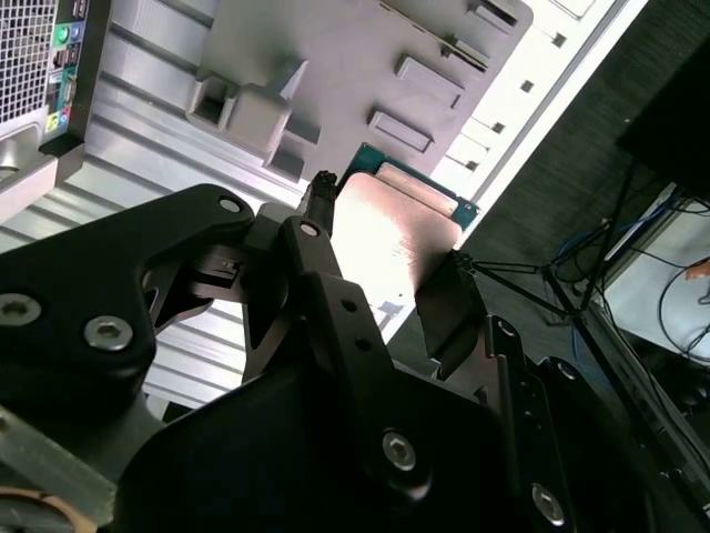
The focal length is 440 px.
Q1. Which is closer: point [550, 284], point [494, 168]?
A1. Point [494, 168].

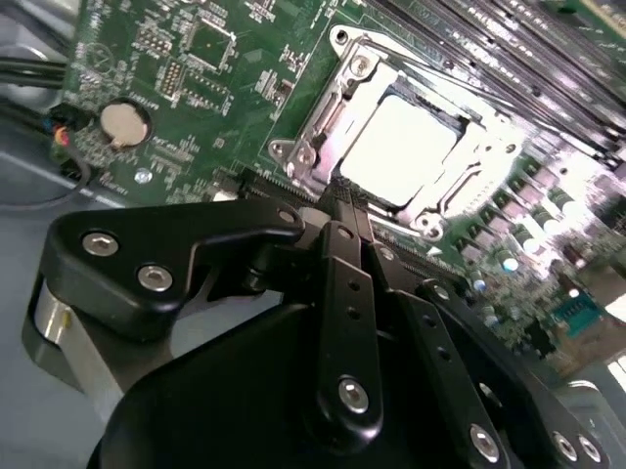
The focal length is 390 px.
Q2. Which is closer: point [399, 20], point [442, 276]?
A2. Point [399, 20].

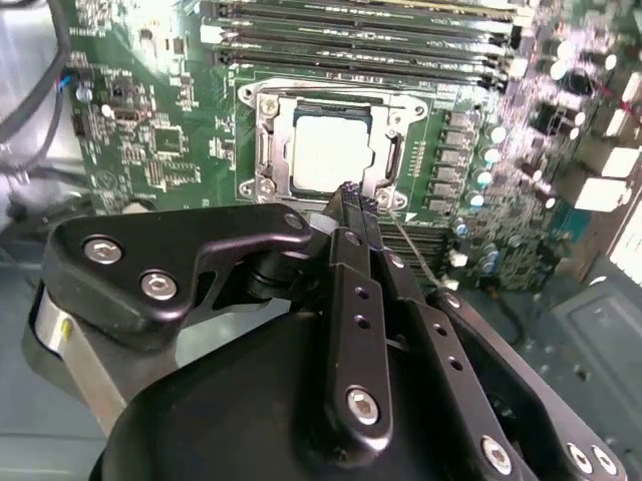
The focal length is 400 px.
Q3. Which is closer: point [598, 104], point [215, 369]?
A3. Point [215, 369].

